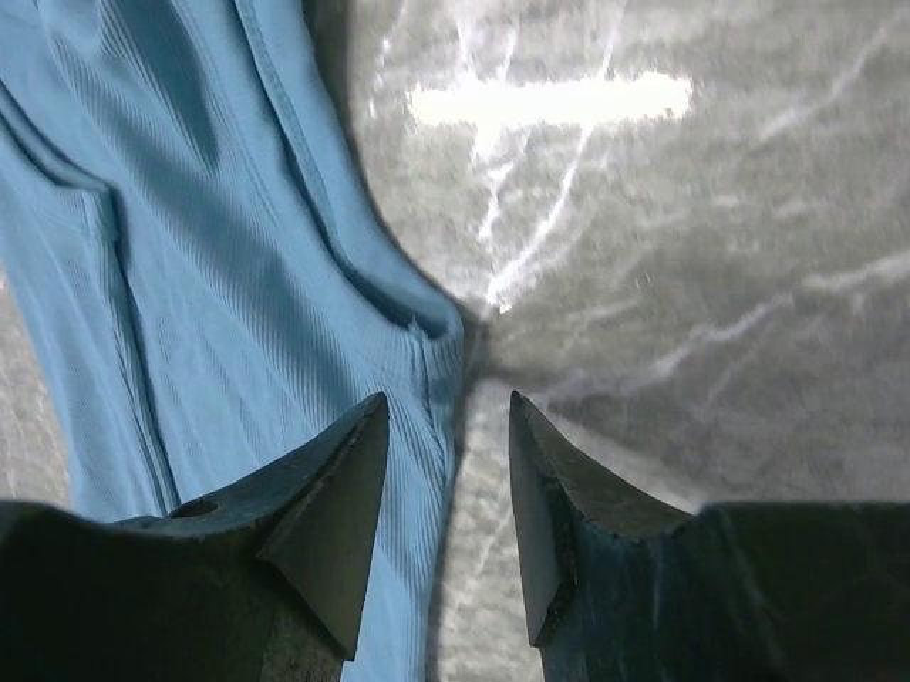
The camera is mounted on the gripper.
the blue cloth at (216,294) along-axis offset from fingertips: 5 centimeters
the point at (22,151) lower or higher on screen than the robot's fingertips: Higher
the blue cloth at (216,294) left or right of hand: Left
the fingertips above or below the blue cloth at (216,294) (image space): Below
